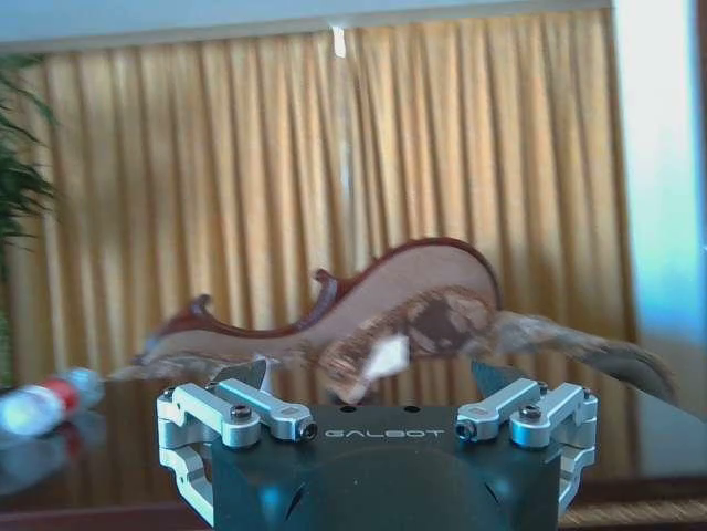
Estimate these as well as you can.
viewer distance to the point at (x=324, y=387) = 650 millimetres
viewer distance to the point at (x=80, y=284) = 2540 millimetres
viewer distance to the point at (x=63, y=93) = 2518 millimetres
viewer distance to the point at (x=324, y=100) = 2510 millimetres
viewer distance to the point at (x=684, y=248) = 1781 millimetres
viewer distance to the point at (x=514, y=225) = 2542 millimetres
